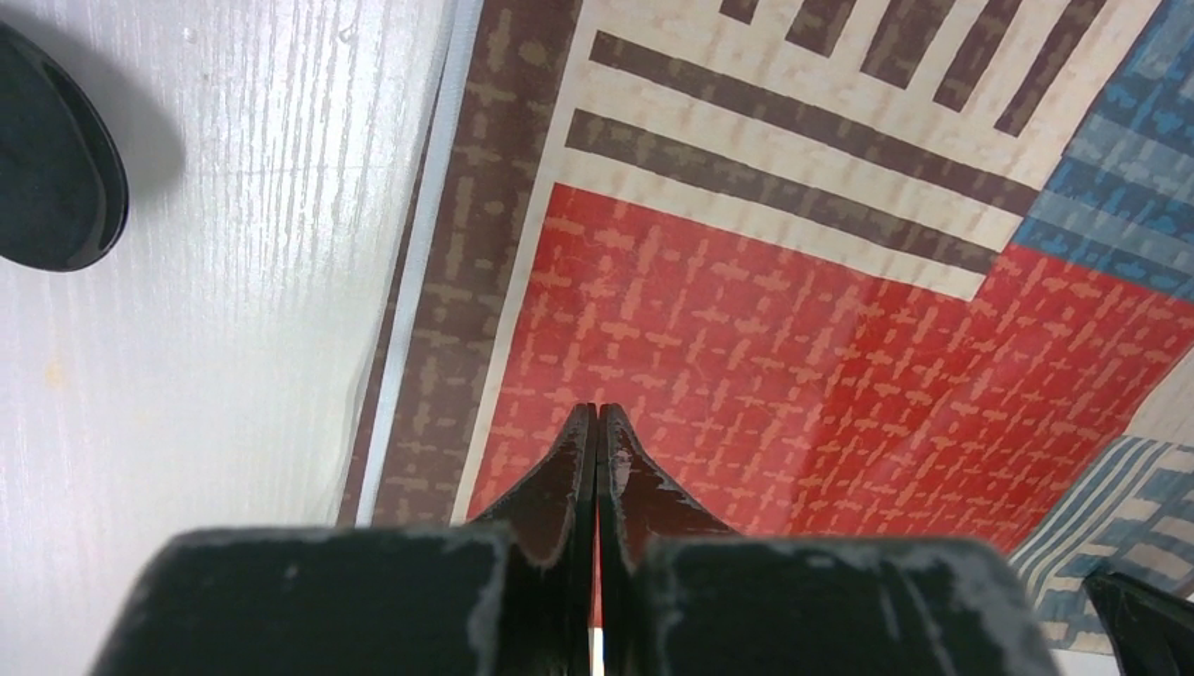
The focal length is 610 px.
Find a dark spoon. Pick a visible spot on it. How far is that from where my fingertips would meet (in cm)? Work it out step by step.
Where the fingertips would meet: at (598, 416), depth ≈ 14.9 cm
Dark spoon: at (64, 183), depth ≈ 11.6 cm
Ahead = object depth − fingertip depth = 11.6 − 14.9 = -3.3 cm
Right of the fingertips ≈ -10.2 cm
Down from the fingertips ≈ -4.9 cm
Straight-line distance = √(ahead² + right² + down²) = √((-3.3)² + (-10.2)² + (-4.9)²) = 11.8 cm
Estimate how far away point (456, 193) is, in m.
0.147
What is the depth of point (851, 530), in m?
0.237
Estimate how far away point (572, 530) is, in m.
0.076
